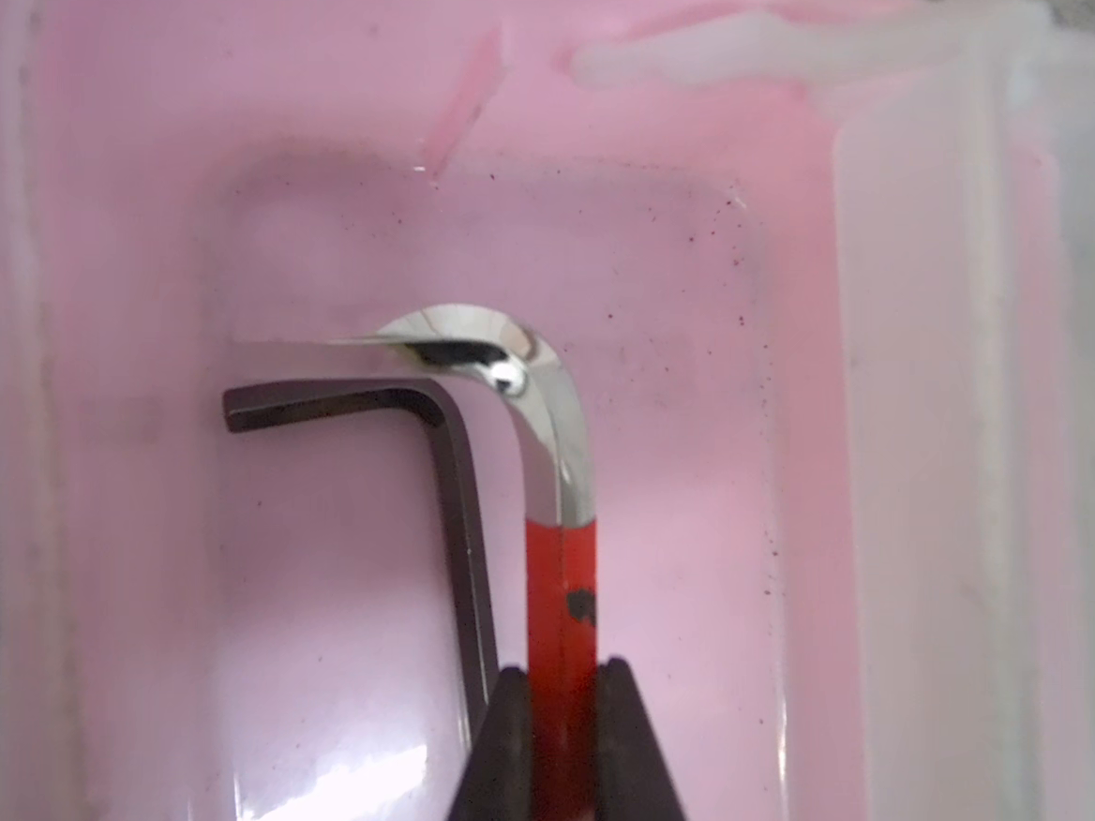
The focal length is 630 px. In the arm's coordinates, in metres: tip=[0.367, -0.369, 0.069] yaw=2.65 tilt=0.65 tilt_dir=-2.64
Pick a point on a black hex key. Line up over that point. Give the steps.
Black hex key: pixel (458, 502)
Spot straight below the gripper: (555, 706)
Gap right in the image ~ -0.004 m
Gap up in the image ~ 0.022 m
Image right, in the arm's axes = (cos(yaw), sin(yaw)) = (cos(2.65), sin(2.65)) = (-0.882, 0.472)
Image up, in the arm's axes = (-sin(yaw), cos(yaw)) = (-0.472, -0.882)
Move = gap right * image right + gap up * image up = -0.004 * (-0.882, 0.472) + 0.022 * (-0.472, -0.882) = (-0.007, -0.021) m
New position = tip + move = (0.367, -0.369) + (-0.007, -0.021) = (0.360, -0.390) m
Length of the move = sqrt((-0.007)**2 + (-0.021)**2) = 0.022 m
Lined up to begin with (within 0.02 m)? 0.022 >= 0.02, so no
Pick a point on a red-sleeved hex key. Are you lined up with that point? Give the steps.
Red-sleeved hex key: pixel (562, 570)
Spot straight below the gripper: (555, 706)
Gap right in the image ~ -0.001 m
Gap up in the image ~ 0.020 m
Image right, in the arm's axes = (cos(yaw), sin(yaw)) = (cos(2.65), sin(2.65)) = (-0.882, 0.472)
Image up, in the arm's axes = (-sin(yaw), cos(yaw)) = (-0.472, -0.882)
Move = gap right * image right + gap up * image up = -0.001 * (-0.882, 0.472) + 0.020 * (-0.472, -0.882) = (-0.009, -0.018) m
New position = tip + move = (0.367, -0.369) + (-0.009, -0.018) = (0.358, -0.387) m
Length of the move = sqrt((-0.009)**2 + (-0.018)**2) = 0.02012 m
Lined up (within 0.02 m)? 0.02012 >= 0.02, so no
